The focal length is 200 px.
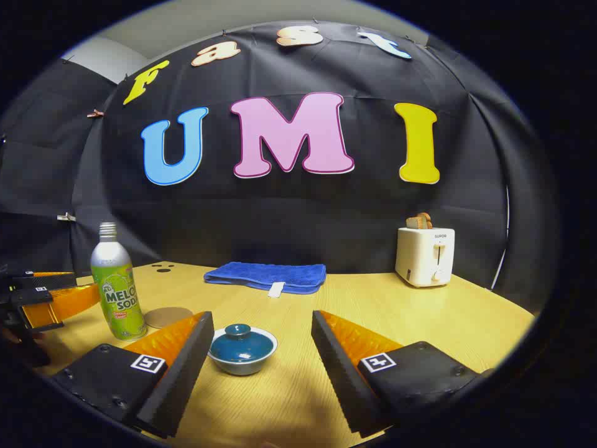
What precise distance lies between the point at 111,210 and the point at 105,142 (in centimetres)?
47.4

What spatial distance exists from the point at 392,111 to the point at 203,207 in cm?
78.3

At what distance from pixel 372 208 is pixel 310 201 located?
206 mm

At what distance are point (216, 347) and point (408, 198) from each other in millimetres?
663

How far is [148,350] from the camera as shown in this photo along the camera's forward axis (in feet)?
0.21

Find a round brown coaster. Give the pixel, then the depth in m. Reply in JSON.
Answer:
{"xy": [168, 317], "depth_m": 0.285}

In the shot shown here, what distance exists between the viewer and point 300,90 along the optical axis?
21.78 inches

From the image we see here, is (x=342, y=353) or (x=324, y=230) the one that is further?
(x=324, y=230)

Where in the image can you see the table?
(423, 311)

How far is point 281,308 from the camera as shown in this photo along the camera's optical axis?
1.304ft

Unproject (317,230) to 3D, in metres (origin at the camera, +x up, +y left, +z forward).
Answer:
(-0.024, -0.064, 0.659)

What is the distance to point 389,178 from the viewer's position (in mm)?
580

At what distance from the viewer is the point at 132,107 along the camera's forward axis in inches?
22.91

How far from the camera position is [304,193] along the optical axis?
63.6cm

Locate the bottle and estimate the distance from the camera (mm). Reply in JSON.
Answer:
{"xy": [117, 282], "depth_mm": 160}

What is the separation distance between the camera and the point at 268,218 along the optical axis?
2.193 feet

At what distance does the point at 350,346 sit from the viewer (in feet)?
0.30

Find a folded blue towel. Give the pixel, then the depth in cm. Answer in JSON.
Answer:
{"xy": [267, 276], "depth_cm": 59.3}

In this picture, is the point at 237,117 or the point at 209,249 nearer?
the point at 237,117

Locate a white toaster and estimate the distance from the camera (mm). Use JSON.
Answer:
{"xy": [426, 257], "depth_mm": 417}

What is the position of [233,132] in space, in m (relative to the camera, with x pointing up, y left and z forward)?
(0.372, 0.214, 0.610)
